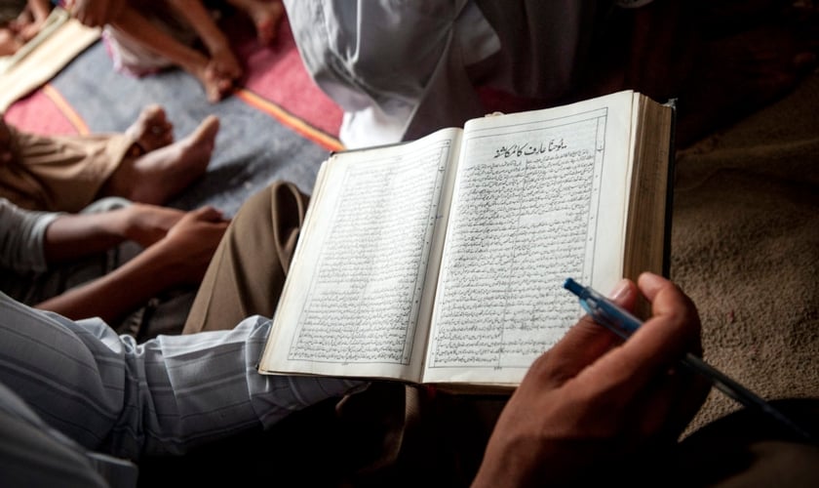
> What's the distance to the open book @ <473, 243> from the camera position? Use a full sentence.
The camera is separated from the open book @ <473, 243> by 47.6 cm.
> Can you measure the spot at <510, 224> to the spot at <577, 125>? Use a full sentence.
The 3D distance between the spot at <510, 224> and the spot at <577, 125> comes to 7.9 cm.
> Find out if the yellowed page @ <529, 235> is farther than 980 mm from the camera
No.
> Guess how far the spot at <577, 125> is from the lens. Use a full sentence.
The camera sees the spot at <577, 125> at a depth of 47.9 cm.
